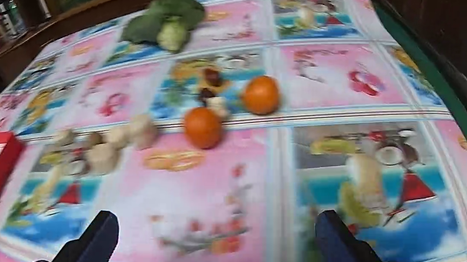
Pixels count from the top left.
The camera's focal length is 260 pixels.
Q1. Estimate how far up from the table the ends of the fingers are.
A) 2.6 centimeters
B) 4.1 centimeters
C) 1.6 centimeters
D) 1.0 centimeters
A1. B)

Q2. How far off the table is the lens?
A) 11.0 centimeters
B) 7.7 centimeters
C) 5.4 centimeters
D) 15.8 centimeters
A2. D)

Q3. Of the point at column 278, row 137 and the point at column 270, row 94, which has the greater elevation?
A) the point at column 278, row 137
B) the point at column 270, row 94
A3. B)

